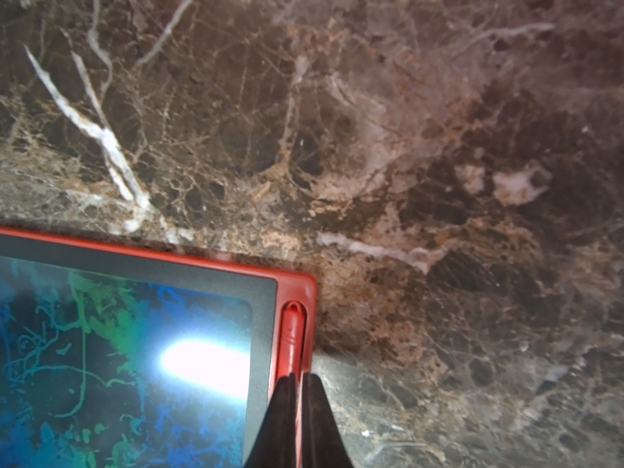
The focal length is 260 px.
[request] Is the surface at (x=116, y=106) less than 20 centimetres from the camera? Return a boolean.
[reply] True
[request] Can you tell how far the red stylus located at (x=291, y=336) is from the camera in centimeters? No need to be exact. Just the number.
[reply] 10
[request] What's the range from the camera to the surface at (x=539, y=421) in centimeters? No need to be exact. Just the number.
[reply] 10
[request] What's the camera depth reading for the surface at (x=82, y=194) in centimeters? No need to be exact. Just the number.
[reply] 11
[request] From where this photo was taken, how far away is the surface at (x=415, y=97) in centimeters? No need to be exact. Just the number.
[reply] 9
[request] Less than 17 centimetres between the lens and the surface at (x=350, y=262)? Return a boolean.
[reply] True
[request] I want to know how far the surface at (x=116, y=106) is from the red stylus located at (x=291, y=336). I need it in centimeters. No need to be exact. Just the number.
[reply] 11
